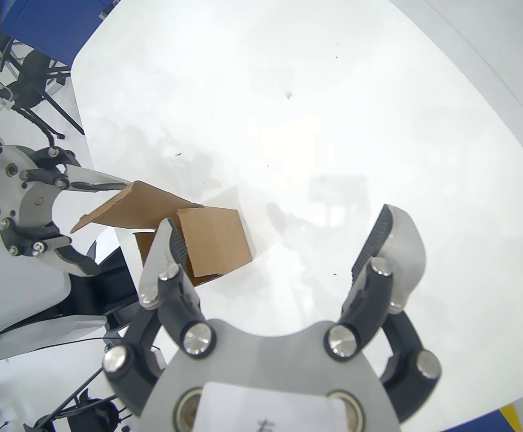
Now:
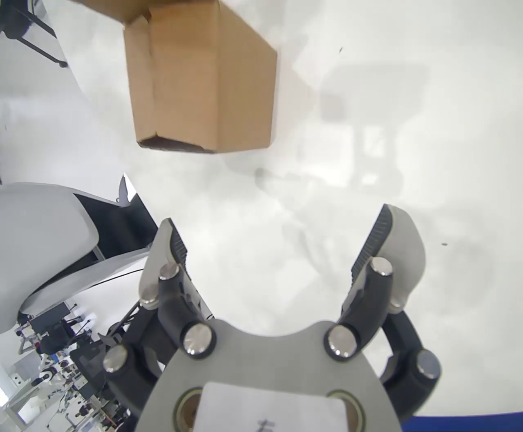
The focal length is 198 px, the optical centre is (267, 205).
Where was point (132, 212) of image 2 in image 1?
[98, 277]
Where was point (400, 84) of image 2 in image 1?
[293, 186]
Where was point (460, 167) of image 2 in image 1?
[328, 228]
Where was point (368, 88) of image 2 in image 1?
[279, 187]
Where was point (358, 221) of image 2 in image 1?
[281, 263]
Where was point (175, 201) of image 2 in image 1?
hidden
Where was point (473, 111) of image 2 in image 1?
[328, 199]
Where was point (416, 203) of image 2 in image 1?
[310, 249]
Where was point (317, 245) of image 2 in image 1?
[258, 283]
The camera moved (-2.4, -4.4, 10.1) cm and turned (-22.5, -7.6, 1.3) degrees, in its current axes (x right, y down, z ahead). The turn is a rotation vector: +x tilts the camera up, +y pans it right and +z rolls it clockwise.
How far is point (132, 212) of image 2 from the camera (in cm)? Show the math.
Same point in image 1: (98, 277)
Lens distortion: too large to triangulate
Depth by eye: about 72.2 cm
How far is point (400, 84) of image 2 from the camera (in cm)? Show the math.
Same point in image 1: (293, 186)
Lens distortion: small
With the camera's turn undone = (293, 186) rotated by (22.5, 7.6, -1.3) degrees = (324, 97)
Disparity in x = 324 - 400 = -76 px
Pixels from centre = 324 - 267 = 57 px
Depth = (focal length * move right - pixels from centre * move ahead) / disparity = (198 * (-2.4) - 57 * 10.1) / (-76) = (-475.2 - 575.7) / (-76) = -1050.9 / (-76) = 13.8 cm
